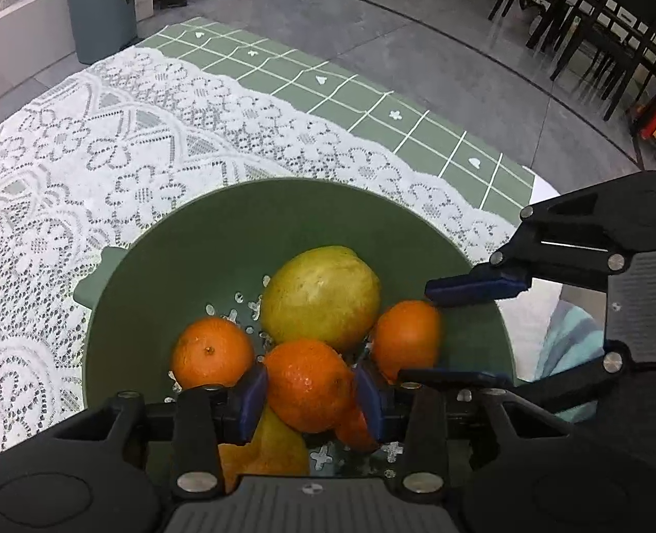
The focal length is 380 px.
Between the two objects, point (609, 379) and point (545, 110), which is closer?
point (609, 379)

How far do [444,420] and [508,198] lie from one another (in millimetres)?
343

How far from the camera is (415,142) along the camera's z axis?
38.0 centimetres

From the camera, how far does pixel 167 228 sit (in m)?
0.177

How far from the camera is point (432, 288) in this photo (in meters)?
0.196

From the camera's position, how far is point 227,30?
46.7cm

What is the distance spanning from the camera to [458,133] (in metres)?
0.407

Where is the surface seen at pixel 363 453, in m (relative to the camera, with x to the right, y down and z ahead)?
(0.022, 0.111, 0.210)

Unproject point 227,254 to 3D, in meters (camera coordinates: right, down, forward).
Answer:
(-0.057, -0.007, 0.215)

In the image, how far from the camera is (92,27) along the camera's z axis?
955 mm

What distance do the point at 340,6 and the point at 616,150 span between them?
5.204ft

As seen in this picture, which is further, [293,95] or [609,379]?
[293,95]

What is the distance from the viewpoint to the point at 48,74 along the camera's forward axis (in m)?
1.007

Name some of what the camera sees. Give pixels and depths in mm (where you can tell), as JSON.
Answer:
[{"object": "stem-up mandarin", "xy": [212, 353], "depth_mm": 189}, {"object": "green grid-patterned cloth", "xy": [361, 105], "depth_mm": 397}, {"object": "large yellow-green pear-like fruit", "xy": [321, 296], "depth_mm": 196}, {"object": "white lace cloth", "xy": [52, 167]}, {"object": "yellow fruit", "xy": [279, 443], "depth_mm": 159}, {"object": "round green plastic colander bowl", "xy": [217, 244], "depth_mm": 206}]

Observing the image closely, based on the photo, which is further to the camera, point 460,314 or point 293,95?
point 293,95

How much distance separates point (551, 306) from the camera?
304mm

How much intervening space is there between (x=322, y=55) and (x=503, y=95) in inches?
31.07
